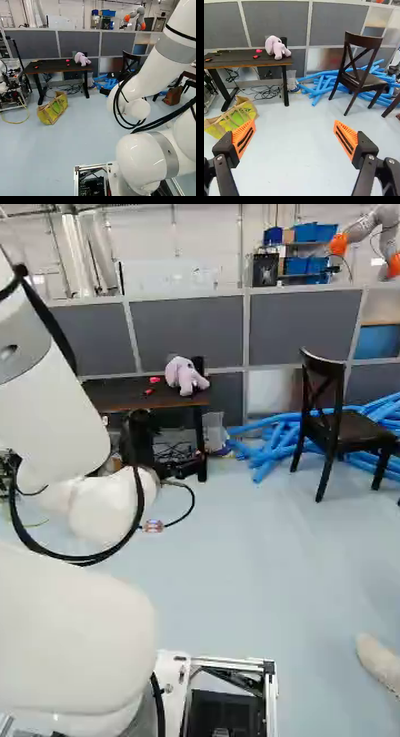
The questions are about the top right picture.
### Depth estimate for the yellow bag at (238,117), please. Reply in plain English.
The yellow bag at (238,117) sits 39.4 inches from the camera.

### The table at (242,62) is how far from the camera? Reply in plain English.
The z-distance from the camera to the table at (242,62) is 38.4 inches.

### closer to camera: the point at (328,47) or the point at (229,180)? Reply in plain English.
Comparing the point at (328,47) with the point at (229,180), the nearer to the camera is the point at (229,180).

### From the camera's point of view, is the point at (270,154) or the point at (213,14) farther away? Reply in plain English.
Depth comparison of the point at (213,14) and the point at (270,154): the farther is the point at (213,14).

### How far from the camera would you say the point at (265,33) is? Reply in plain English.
The camera sees the point at (265,33) at a depth of 51.9 inches.

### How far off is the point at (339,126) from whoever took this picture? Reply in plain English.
The distance from the camera to the point at (339,126) comes out to 6.4 inches.

